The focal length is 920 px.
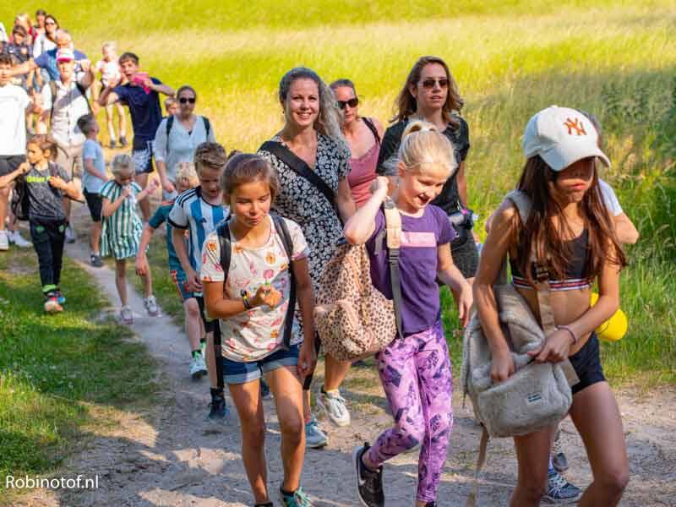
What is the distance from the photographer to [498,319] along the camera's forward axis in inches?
148

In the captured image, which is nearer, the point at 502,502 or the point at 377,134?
the point at 502,502

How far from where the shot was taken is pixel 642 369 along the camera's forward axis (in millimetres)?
6781

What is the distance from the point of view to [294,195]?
17.4 ft

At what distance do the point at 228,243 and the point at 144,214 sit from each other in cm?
805

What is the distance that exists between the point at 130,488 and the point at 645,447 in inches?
121

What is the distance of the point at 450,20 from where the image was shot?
103 ft

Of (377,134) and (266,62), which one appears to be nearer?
(377,134)

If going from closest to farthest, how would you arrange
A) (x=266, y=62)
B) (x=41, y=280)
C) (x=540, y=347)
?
(x=540, y=347)
(x=41, y=280)
(x=266, y=62)

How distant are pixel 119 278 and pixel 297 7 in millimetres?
31061

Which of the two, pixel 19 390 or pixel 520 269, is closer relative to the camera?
pixel 520 269

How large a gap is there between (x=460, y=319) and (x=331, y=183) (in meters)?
1.22

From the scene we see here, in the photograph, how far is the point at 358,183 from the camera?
23.2 feet

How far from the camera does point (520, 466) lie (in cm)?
378

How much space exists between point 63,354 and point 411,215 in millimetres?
4402

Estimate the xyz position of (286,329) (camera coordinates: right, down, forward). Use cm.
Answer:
(-26, 38, 456)

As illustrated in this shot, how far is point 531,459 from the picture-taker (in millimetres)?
3711

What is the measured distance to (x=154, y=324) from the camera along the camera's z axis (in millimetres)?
8906

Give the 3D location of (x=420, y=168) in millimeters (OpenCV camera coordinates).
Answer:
(391, -404, 4371)

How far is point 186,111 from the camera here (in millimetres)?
10039

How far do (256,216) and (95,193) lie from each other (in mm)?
7365

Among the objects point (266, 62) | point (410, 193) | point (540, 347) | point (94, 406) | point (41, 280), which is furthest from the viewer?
point (266, 62)

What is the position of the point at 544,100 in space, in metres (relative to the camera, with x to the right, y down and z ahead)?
(3.00, -2.22, 13.38)
